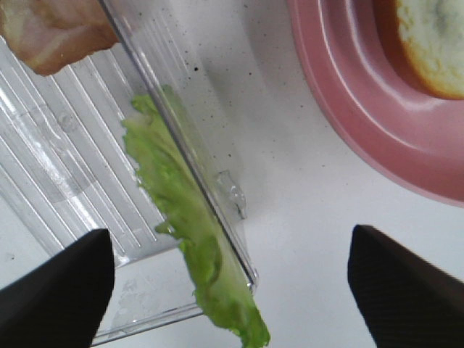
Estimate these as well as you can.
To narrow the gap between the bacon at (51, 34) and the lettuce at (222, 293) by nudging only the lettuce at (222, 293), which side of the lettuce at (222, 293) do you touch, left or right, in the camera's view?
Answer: Right.
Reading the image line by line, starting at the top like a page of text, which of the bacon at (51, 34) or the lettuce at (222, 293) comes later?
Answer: The lettuce.
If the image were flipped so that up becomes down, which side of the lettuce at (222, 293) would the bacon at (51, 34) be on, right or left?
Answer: Left.
